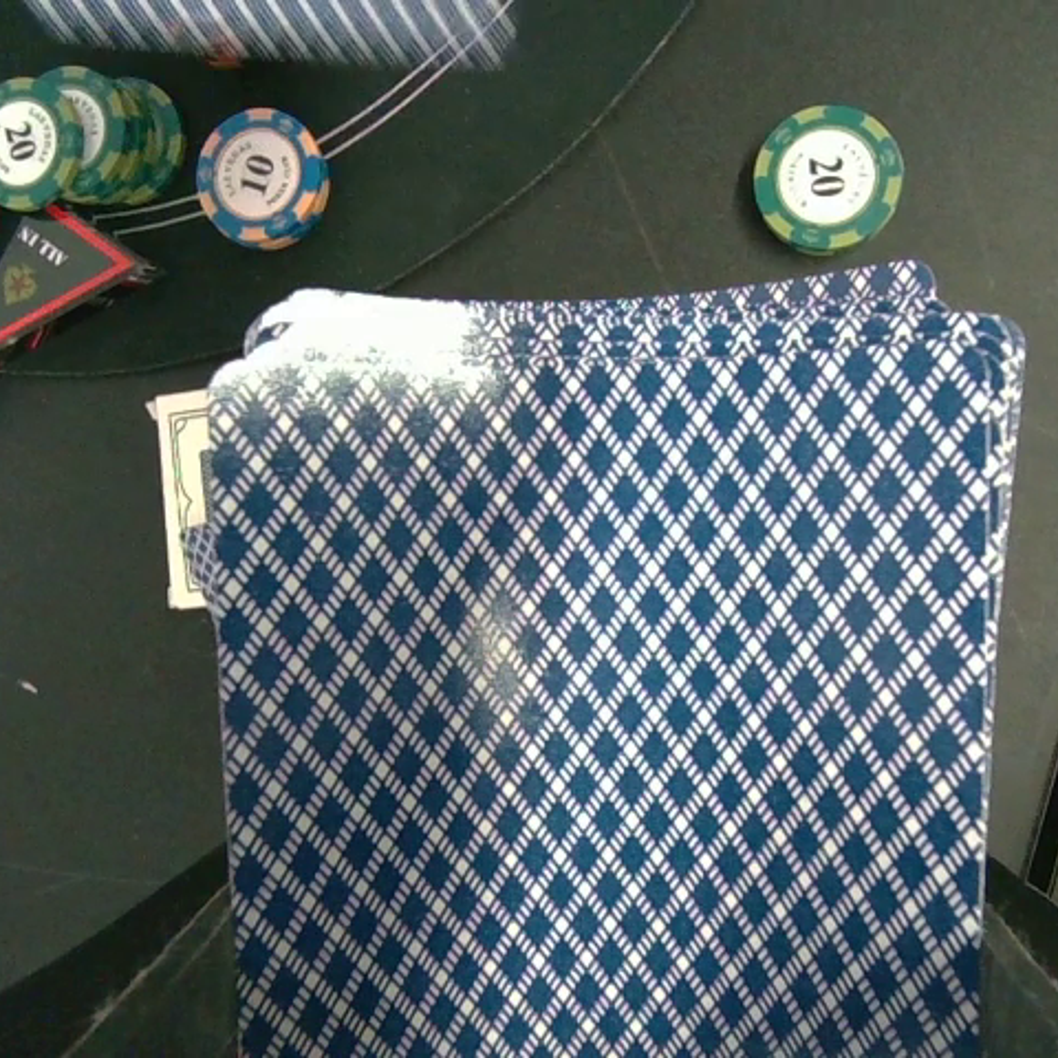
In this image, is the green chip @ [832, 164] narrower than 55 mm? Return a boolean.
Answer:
True
